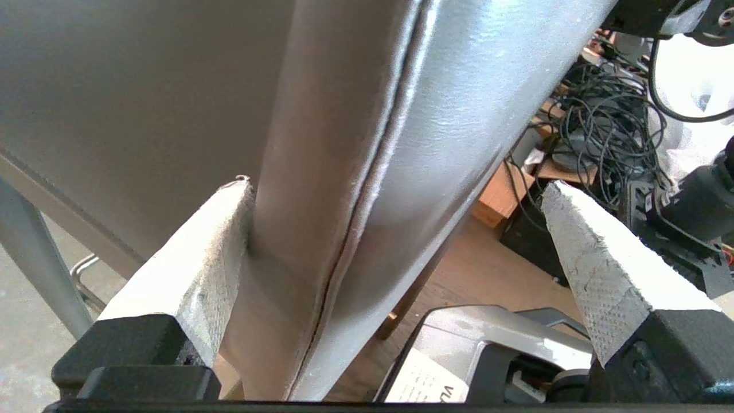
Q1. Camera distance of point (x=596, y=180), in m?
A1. 0.835 meters.

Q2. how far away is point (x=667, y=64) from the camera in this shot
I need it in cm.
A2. 80.3 centimeters.

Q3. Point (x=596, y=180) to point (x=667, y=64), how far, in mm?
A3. 289 millimeters.

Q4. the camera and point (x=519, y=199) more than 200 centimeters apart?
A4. No.

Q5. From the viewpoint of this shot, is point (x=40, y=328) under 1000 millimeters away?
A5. Yes.

